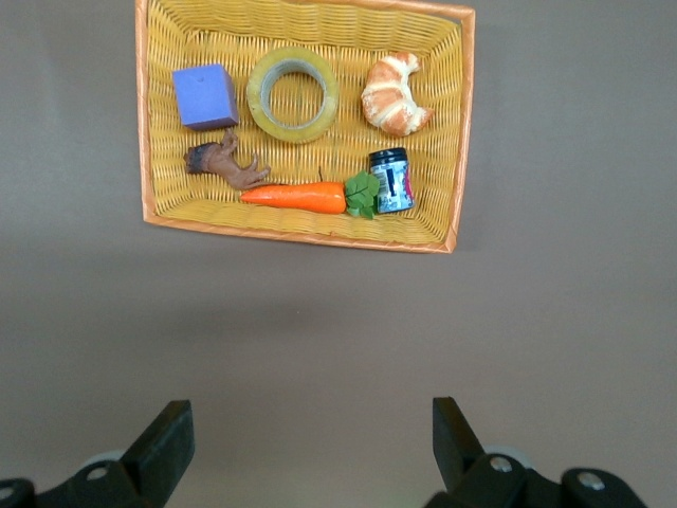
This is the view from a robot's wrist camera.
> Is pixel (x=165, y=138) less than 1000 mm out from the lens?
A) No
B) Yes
B
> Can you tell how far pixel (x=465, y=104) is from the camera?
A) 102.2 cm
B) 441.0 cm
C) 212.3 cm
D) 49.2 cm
D
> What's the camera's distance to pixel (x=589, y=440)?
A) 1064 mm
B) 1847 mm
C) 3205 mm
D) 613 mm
D
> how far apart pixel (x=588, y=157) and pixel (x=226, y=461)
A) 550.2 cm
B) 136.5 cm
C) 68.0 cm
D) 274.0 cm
C
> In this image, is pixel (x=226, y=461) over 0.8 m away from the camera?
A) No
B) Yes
A
